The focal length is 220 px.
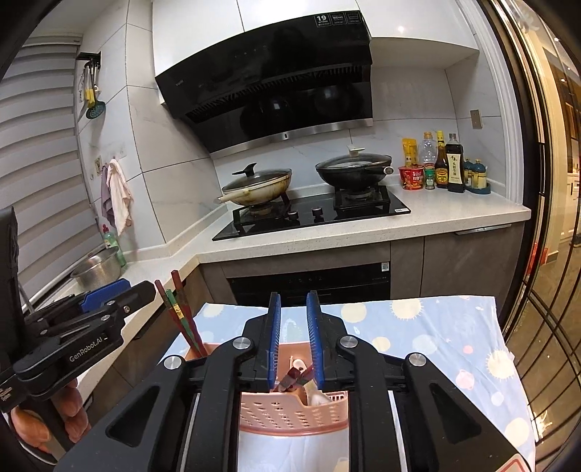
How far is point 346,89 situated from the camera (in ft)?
2.669

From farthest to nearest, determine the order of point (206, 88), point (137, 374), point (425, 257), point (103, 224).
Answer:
1. point (103, 224)
2. point (206, 88)
3. point (425, 257)
4. point (137, 374)

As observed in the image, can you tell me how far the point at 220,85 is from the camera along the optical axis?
2.370 ft

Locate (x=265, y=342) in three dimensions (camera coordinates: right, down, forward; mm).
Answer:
(-10, 38, 82)

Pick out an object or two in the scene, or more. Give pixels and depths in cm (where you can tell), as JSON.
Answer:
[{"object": "white spoon", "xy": [297, 363]}, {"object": "basket", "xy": [290, 410], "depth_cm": 19.1}]

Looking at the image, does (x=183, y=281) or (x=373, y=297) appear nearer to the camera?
(x=183, y=281)

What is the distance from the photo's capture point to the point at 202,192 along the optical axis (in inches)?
43.24

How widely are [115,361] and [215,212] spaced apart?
935 millimetres

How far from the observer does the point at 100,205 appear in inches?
30.91

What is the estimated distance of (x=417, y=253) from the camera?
65.7 centimetres

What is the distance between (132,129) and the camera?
61.7 centimetres

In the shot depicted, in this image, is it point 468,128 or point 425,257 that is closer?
point 425,257

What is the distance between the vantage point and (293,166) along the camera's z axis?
45.81 inches

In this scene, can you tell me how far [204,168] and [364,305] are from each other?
108.9 centimetres

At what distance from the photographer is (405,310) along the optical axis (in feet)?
1.288

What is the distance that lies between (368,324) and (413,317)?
9.0cm

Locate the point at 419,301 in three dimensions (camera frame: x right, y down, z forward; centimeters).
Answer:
(25.9, 11.7, 39.7)

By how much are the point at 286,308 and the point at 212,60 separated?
3.065 feet
